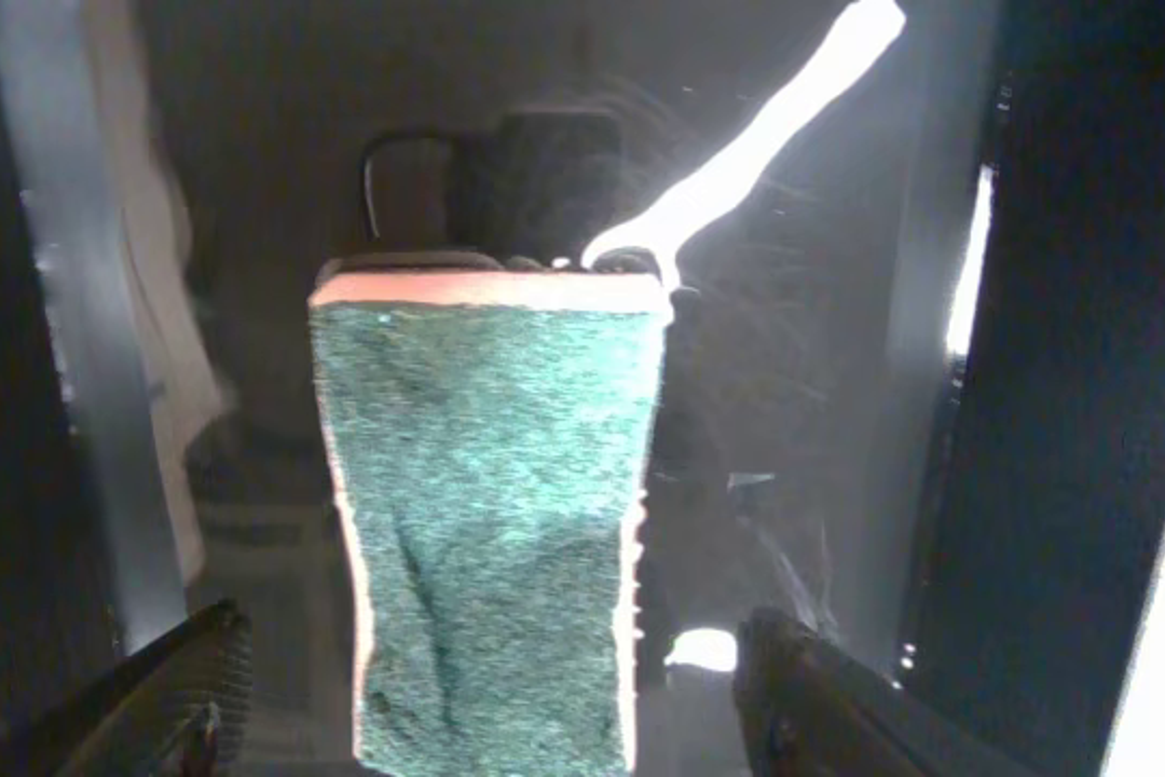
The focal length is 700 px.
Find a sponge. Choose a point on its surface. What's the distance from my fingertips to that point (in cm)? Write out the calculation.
Where the fingertips would meet: pixel (489, 638), depth ~ 9.5 cm
Sponge: pixel (490, 367), depth ~ 10.5 cm
Ahead = object depth - fingertip depth = 10.5 - 9.5 = 1.0 cm
Right of the fingertips ~ 0.0 cm
Down from the fingertips ~ -3.7 cm
Total distance = sqrt(ahead**2 + right**2 + down**2) = sqrt(1.0**2 + 0.0**2 + (-3.7)**2) = 3.8 cm
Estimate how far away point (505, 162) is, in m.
0.125
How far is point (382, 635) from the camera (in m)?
0.122
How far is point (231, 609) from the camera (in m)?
0.092
